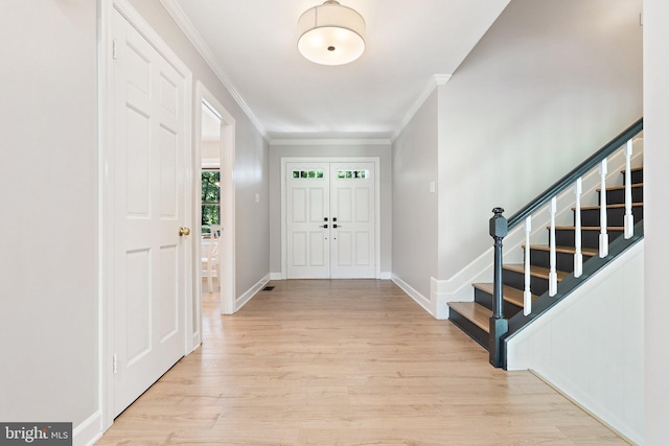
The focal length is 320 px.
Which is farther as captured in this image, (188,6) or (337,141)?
(337,141)

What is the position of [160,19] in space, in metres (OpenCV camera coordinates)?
(-1.06, -1.24, 1.97)

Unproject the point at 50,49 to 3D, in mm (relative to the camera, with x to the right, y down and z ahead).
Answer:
(-1040, -636, 1187)

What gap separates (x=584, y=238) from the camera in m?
2.62

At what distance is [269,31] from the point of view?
2348mm

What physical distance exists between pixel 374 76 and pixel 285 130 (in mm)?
2186

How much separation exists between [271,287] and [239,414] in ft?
10.8

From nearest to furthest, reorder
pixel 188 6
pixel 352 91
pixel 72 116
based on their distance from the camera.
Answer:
pixel 72 116 → pixel 188 6 → pixel 352 91

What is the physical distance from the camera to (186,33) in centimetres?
230

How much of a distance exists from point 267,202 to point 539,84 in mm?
3960

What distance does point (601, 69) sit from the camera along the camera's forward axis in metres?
3.27

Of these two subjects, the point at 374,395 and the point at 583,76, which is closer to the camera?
the point at 374,395

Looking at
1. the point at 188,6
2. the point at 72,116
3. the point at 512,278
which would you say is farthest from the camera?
the point at 512,278

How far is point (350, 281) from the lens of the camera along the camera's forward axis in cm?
537

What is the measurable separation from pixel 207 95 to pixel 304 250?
3.39 m

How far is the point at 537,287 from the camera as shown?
251 centimetres

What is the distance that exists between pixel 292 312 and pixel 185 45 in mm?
2602

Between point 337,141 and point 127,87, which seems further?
point 337,141

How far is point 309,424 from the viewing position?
5.00ft

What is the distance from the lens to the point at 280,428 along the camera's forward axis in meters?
1.49

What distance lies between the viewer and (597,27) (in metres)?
3.22

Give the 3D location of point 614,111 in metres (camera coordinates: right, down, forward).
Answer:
(2.82, -1.13, 3.26)

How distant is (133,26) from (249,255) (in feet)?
9.38
